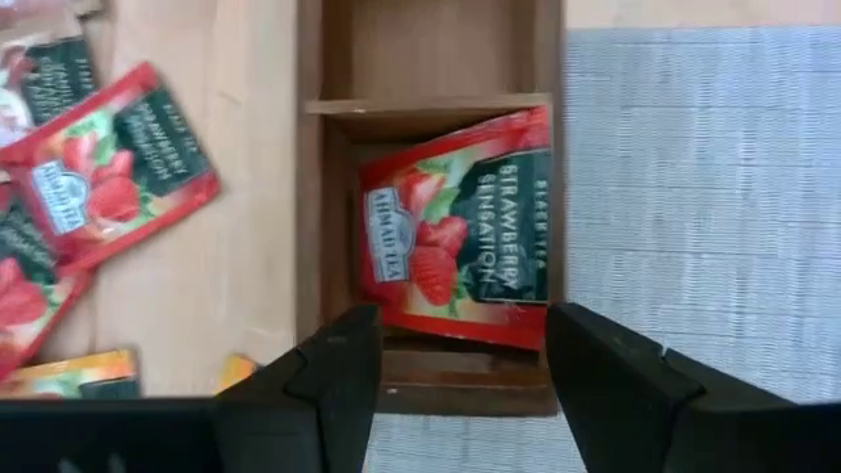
Which side of the gripper, from the camera's view, would a correct description put the red strawberry tea sachet at (40, 293) on, right or left?
left

What sign is the red strawberry tea sachet at (40, 293)'s horizontal offset from centre if leftward counts as positive, positive or negative?
positive

